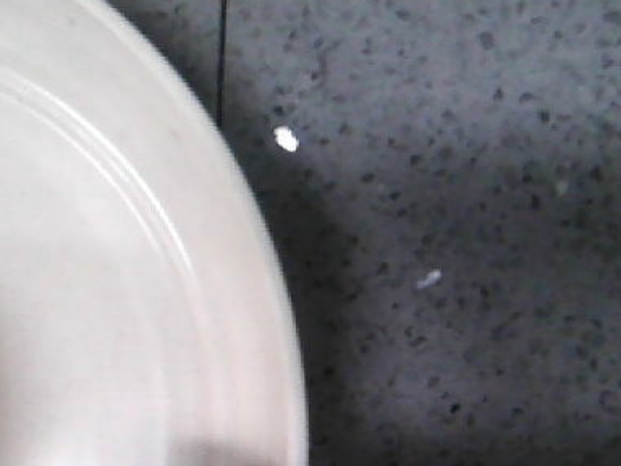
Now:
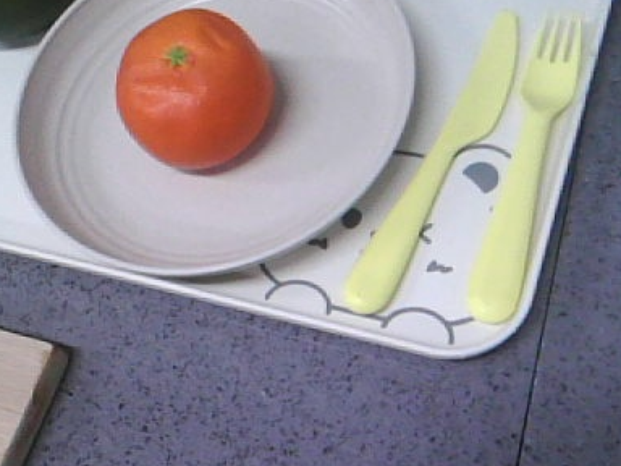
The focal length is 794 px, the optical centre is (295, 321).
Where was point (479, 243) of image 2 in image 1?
out of view
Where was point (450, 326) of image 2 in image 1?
out of view
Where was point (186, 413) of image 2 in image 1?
out of view
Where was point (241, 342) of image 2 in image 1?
out of view
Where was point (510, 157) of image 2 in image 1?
out of view
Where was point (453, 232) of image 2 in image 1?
out of view
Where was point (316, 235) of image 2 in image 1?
out of view
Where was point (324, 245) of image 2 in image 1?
out of view
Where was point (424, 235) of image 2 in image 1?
out of view
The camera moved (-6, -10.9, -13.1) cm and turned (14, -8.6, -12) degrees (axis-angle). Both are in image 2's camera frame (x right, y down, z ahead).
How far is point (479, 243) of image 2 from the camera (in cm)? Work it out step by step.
Match in image 1: out of view, so can't triangulate
Depth ≈ 35.3 cm
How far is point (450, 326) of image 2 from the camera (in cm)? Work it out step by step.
Match in image 1: out of view, so can't triangulate
Depth ≈ 34.1 cm
